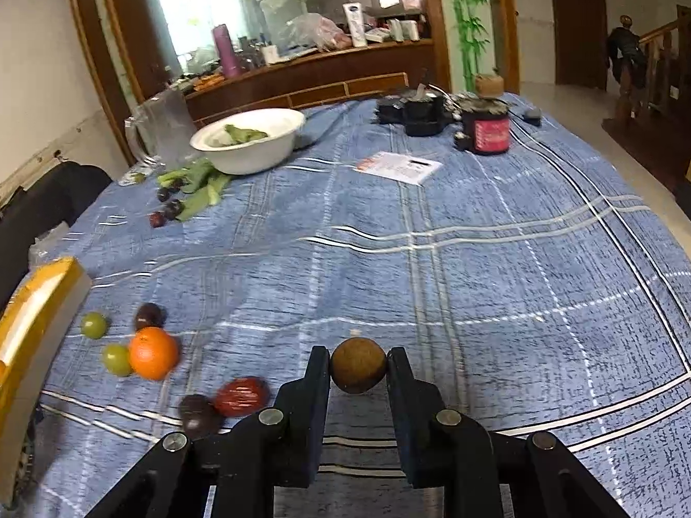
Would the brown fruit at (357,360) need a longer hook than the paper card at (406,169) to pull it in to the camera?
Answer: no
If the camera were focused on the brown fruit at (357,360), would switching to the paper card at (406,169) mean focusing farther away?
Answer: yes
